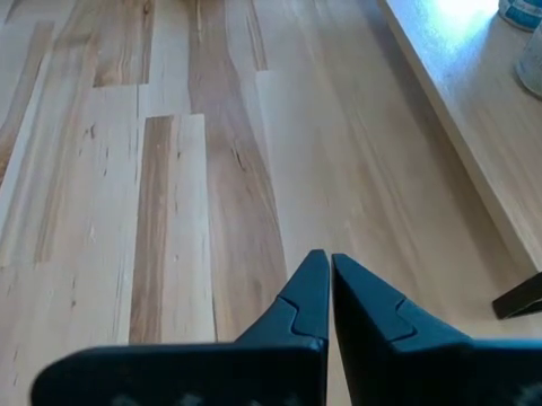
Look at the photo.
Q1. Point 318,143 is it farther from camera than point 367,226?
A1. Yep.

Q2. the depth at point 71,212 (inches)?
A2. 9.5 inches.

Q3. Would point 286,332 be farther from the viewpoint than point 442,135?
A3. Nope.

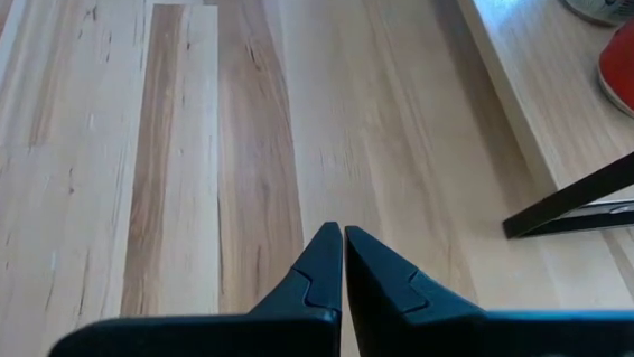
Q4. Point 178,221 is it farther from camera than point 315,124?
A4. Nope.

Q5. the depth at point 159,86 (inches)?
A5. 8.7 inches.

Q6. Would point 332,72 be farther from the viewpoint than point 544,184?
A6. Yep.

